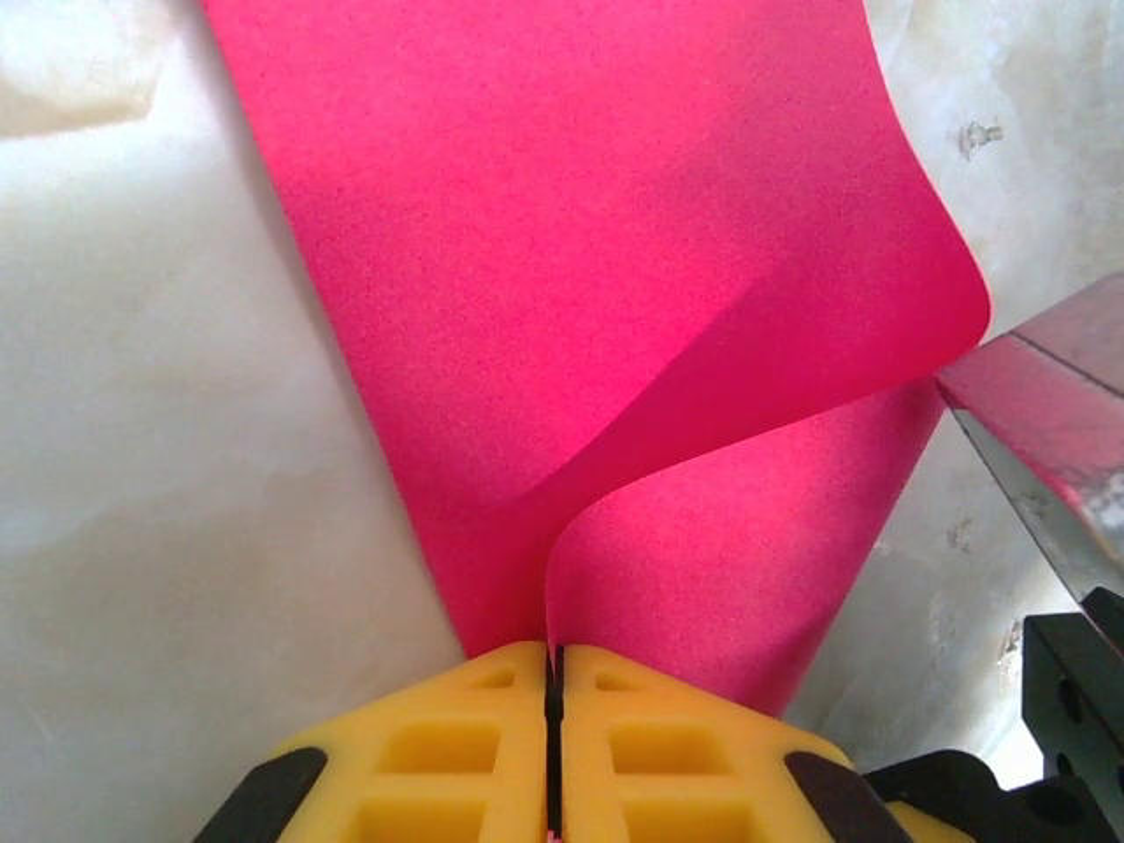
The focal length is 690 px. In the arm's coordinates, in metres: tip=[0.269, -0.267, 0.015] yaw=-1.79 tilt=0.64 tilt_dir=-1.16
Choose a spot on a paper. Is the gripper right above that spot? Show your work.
Paper: pixel (615, 241)
Going straight down, the gripper lands at: (547, 672)
Offset right in the image ≈ 0.008 m
Offset up in the image ≈ 0.059 m
Image right, in the arm's axes = (cos(yaw), sin(yaw)) = (cos(-1.79), sin(-1.79)) = (-0.217, -0.976)
Image up, in the arm's axes = (-sin(yaw), cos(yaw)) = (0.976, -0.217)
Move = offset right × image right + offset up × image up = 0.008 × (-0.217, -0.976) + 0.059 × (0.976, -0.217) = (0.056, -0.021) m
Goal = tip + move = (0.269, -0.267) + (0.056, -0.021) = (0.325, -0.288) m
Distance to move = √(0.056² + (-0.021)²) = 0.060 m
Lined up (within 0.02 m)? 0.060 ≥ 0.02, so no
